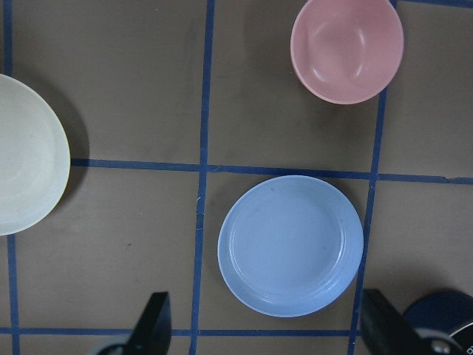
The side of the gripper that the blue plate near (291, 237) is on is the right.
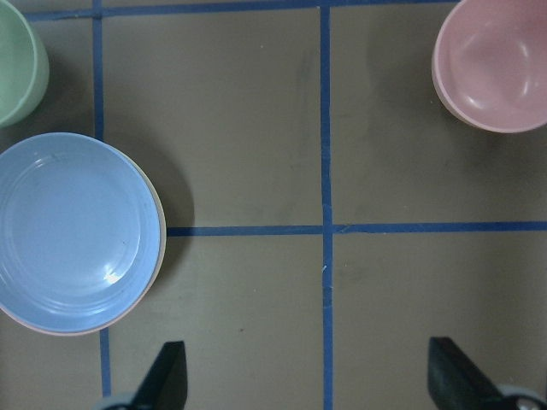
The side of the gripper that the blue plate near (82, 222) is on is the left.
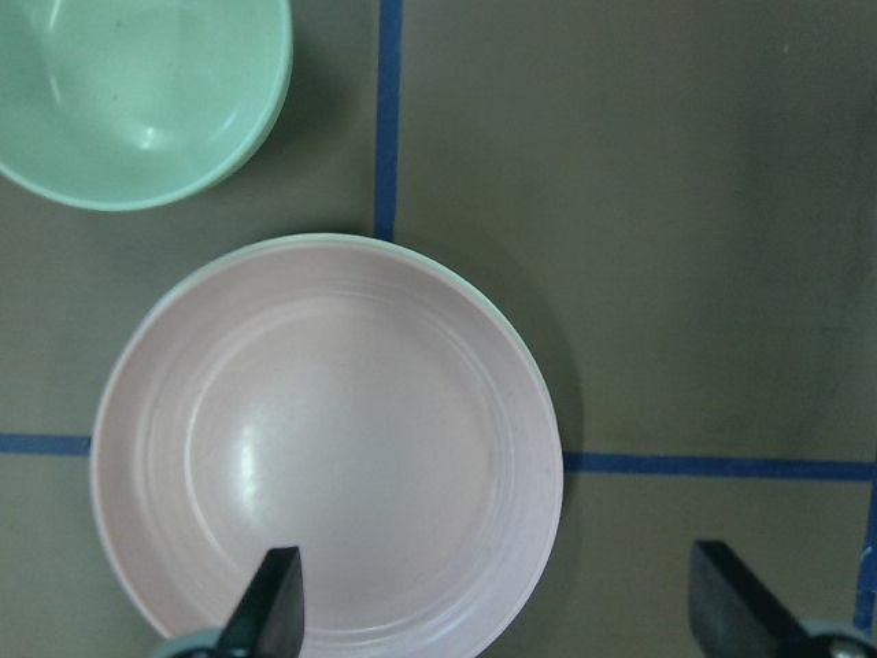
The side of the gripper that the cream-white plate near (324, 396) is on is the left.
